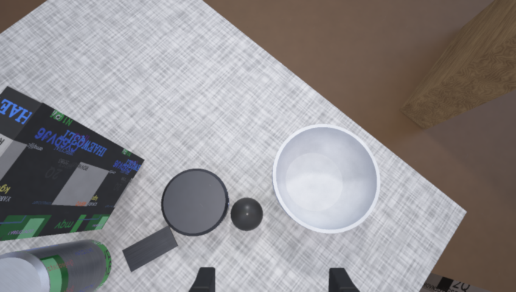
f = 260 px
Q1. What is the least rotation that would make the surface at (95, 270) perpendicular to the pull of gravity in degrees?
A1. 90

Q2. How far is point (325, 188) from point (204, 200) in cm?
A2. 17.2

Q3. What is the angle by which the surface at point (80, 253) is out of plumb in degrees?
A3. 0

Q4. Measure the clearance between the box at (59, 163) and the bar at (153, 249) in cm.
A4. 4.0

